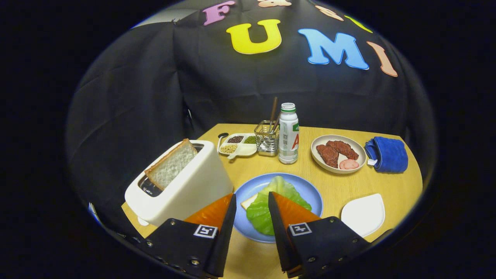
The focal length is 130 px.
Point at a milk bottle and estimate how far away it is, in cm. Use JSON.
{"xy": [288, 133], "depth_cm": 33.4}
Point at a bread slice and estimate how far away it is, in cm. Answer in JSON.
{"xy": [171, 164], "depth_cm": 18.4}
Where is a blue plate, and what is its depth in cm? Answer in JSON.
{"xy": [310, 192], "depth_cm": 26.3}
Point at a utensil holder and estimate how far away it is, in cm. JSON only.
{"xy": [266, 142], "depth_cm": 43.3}
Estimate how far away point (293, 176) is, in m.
0.306
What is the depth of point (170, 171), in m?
0.179
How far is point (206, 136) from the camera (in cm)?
69.7
